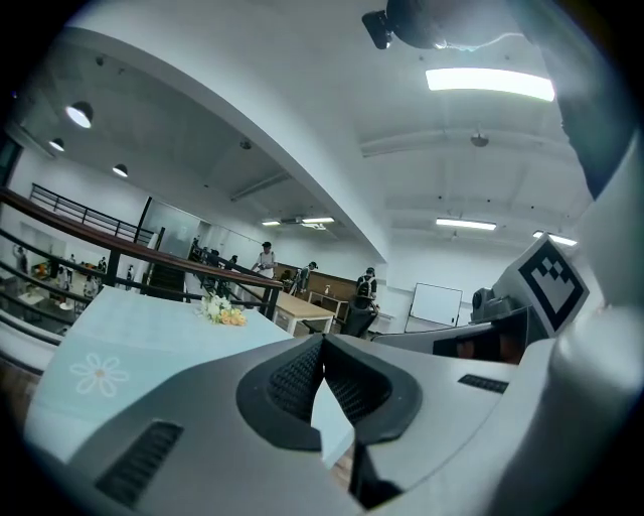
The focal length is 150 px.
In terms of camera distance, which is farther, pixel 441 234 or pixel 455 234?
pixel 441 234

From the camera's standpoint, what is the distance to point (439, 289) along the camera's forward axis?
10.885ft

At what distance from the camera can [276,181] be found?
380.4 cm

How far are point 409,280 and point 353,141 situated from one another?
3.596 m

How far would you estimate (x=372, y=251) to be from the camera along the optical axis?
11.651 feet

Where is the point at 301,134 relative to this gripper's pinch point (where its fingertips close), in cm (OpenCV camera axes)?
(-20.2, -134.2, 116.7)

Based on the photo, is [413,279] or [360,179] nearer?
[360,179]

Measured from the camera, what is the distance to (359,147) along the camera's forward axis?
2.199 meters

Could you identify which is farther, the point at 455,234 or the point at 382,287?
the point at 382,287

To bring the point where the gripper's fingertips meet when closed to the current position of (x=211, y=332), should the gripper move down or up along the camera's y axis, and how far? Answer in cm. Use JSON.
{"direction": "down", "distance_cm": 27.2}

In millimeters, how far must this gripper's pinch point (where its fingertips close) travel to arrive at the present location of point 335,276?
5096

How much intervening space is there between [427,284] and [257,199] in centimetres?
619.4

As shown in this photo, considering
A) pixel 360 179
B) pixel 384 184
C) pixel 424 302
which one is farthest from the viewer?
pixel 424 302

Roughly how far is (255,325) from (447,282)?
4.433 metres

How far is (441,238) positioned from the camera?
360.3 centimetres

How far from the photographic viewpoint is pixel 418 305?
350.6cm

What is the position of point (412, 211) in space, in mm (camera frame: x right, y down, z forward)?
(2230, -1227, 3290)

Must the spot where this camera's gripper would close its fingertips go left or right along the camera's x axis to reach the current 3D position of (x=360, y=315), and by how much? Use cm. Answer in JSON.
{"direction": "right", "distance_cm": 34.7}

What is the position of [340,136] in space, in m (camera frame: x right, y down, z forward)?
(0.283, -1.761, 1.786)

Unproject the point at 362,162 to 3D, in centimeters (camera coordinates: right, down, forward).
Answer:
(74.0, -173.1, 234.9)

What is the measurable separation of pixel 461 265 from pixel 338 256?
3.751 m

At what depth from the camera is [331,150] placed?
1683mm

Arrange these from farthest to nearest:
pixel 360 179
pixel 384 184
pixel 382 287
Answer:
pixel 382 287 > pixel 384 184 > pixel 360 179

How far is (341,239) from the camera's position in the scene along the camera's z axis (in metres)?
5.412

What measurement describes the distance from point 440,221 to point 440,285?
5.988 ft

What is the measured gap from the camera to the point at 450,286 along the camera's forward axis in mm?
3217

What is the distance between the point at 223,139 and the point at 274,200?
101.22 inches
